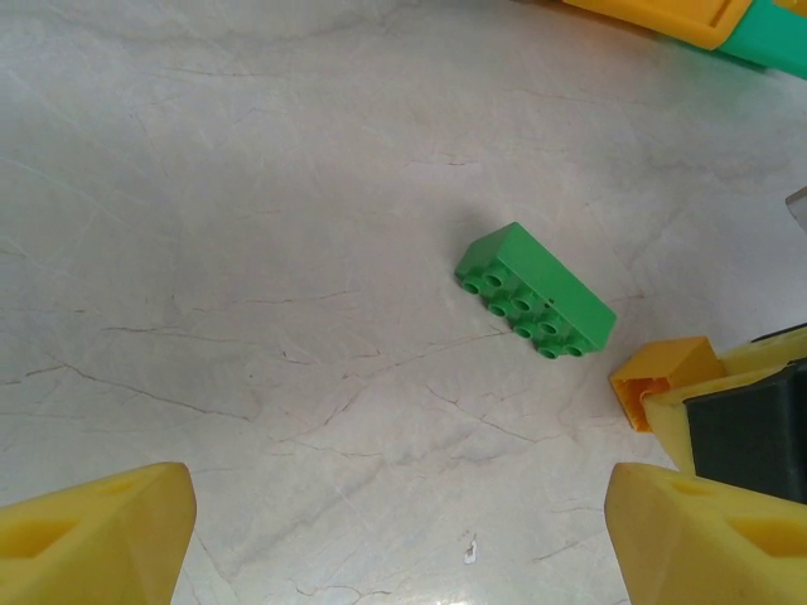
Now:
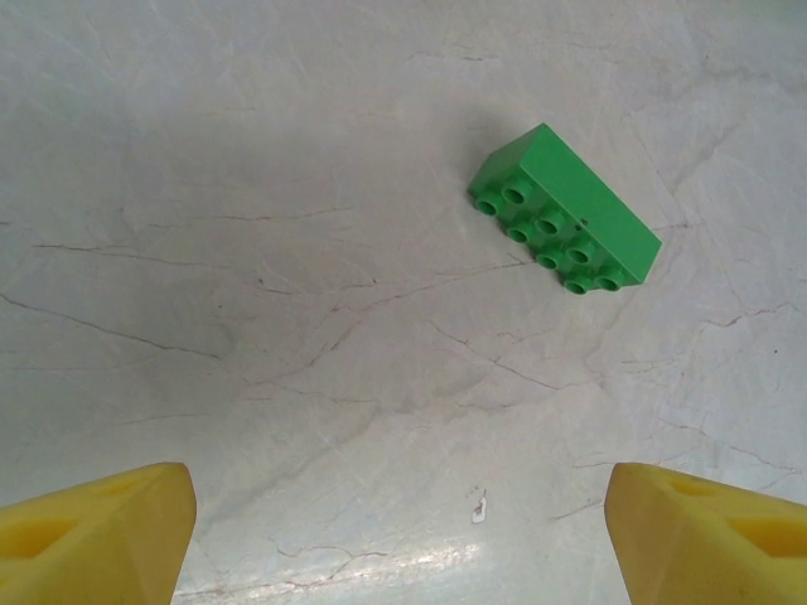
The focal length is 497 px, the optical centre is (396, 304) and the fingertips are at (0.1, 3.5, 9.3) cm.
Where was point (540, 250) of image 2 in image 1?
[516, 322]
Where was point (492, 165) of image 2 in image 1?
[474, 253]
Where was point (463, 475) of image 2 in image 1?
[456, 520]
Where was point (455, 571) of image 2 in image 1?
out of view
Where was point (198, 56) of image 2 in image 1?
[236, 171]
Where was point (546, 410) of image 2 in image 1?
[526, 460]
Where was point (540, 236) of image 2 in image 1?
[516, 312]
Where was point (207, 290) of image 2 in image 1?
[240, 362]
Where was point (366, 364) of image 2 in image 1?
[371, 423]
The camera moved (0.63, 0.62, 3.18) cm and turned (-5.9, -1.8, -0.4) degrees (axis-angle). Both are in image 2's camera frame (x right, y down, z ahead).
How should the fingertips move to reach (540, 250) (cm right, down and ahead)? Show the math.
Same point in image 1: (516, 322)
Lens distortion: small
With the camera's turn undone = (516, 322) rotated by (5.9, 1.8, 0.4) degrees = (533, 272)
Disparity in y = 272 − 250 = 22 px
Pixels from centre = 272 − 304 = -32 px
Depth = (focal length × move down − pixels from centre × move ahead) / disparity = (497 × 0.62 − (-32) × 3.18) / 22 = (308.14 − (-101.76)) / 22 = 409.9 / 22 = 18.6 cm
Right of the camera = (x − centre x) × depth / focal length = (540 − 396) × 18.6 / 497 = 5.4 cm
Down from the camera = (y − centre y) × depth / focal length = (250 − 304) × 18.6 / 497 = -2.0 cm
Offset = (right, down, depth) − fingertips = (5.4, -2.0, 18.6) − (0.1, 3.5, 9.3) = (5.3, -5.5, 9.3) cm
Between the fingers? no
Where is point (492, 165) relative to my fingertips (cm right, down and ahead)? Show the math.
Same point in image 1: (474, 253)
Lens distortion: small
With the camera's turn undone = (474, 253) rotated by (5.9, 1.8, 0.4) degrees = (492, 201)
Disparity in y = 201 − 165 = 36 px
Pixels from centre = 201 − 304 = -103 px
Depth = (focal length × move down − pixels from centre × move ahead) / disparity = (497 × 0.62 − (-103) × 3.18) / 36 = (308.14 − (-327.54)) / 36 = 635.68 / 36 = 17.7 cm
Right of the camera = (x − centre x) × depth / focal length = (492 − 396) × 17.7 / 497 = 3.4 cm
Down from the camera = (y − centre y) × depth / focal length = (165 − 304) × 17.7 / 497 = -5.0 cm
Offset = (right, down, depth) − fingertips = (3.4, -5.0, 17.7) − (0.1, 3.5, 9.3) = (3.3, -8.5, 8.4) cm
Between the fingers? no
